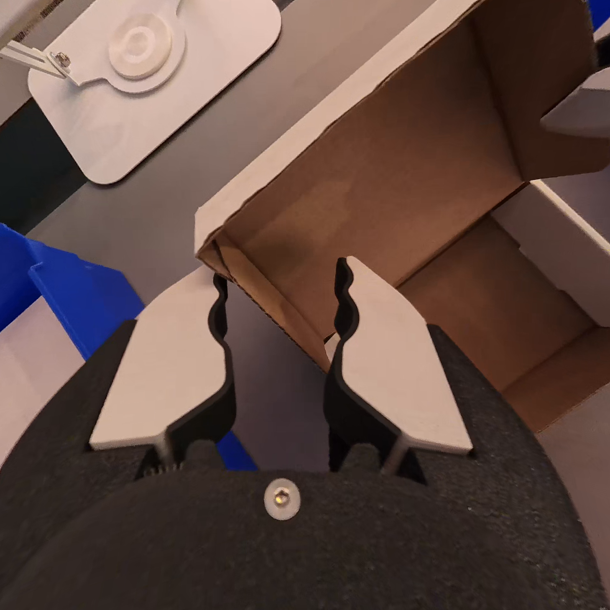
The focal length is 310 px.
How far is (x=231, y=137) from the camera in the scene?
0.827 ft

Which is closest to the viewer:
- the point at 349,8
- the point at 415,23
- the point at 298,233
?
the point at 415,23

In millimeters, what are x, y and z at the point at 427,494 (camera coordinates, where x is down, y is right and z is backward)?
(30, 19, -54)

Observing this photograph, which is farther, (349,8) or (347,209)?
(349,8)

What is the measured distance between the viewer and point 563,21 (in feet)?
0.336

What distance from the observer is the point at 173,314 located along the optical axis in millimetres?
92

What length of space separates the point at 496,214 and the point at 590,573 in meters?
0.217

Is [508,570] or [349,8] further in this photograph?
[349,8]

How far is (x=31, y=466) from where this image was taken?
5.6 centimetres

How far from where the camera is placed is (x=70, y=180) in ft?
0.886

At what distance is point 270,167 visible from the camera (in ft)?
0.337

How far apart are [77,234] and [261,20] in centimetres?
25.2

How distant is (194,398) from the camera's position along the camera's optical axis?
0.227 feet

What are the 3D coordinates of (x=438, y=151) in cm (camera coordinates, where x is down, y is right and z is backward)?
(-7.6, 6.4, -15.0)

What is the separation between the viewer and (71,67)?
0.864 feet

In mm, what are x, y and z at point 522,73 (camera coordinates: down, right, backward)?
(-96, 87, -124)

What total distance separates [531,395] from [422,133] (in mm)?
175

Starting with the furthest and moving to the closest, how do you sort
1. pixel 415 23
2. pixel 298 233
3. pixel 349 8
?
pixel 349 8, pixel 298 233, pixel 415 23

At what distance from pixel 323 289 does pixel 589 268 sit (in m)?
0.155

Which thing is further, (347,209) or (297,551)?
(347,209)

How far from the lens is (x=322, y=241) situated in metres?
0.156

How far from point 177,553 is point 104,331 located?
17.3 centimetres

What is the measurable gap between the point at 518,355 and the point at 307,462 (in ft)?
0.552
